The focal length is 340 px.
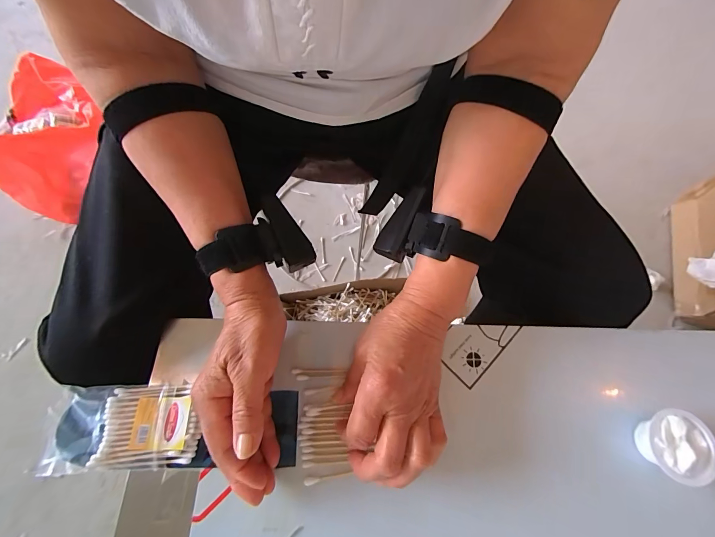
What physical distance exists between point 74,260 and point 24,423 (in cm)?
70.6

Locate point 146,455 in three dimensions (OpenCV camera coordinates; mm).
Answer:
(-170, 151, 273)

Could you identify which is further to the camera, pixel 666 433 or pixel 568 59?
pixel 666 433

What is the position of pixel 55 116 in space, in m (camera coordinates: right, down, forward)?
(-0.707, -0.356, 0.792)

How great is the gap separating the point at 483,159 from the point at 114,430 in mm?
363

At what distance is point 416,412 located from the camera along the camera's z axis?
251 millimetres

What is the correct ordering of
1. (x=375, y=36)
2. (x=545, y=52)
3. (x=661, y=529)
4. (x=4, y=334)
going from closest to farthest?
1. (x=375, y=36)
2. (x=545, y=52)
3. (x=661, y=529)
4. (x=4, y=334)

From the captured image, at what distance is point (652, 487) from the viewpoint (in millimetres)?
287

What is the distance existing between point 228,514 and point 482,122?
1.185ft

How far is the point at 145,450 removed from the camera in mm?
273

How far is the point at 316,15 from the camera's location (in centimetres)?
16.7

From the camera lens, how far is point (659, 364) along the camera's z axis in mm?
330

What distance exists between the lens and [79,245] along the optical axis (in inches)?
11.46

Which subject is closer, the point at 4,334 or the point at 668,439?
the point at 668,439

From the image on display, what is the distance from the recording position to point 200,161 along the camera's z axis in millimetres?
252

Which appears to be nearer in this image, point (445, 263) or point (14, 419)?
point (445, 263)

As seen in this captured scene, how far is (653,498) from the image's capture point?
28.3 centimetres

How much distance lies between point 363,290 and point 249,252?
0.521 meters

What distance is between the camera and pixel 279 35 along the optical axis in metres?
0.178

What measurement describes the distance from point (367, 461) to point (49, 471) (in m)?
0.257

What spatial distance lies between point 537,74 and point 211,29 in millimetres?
207

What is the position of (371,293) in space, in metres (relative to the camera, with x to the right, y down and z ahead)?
(0.033, 0.057, 0.781)

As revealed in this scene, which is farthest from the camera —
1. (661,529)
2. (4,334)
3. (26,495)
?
(4,334)
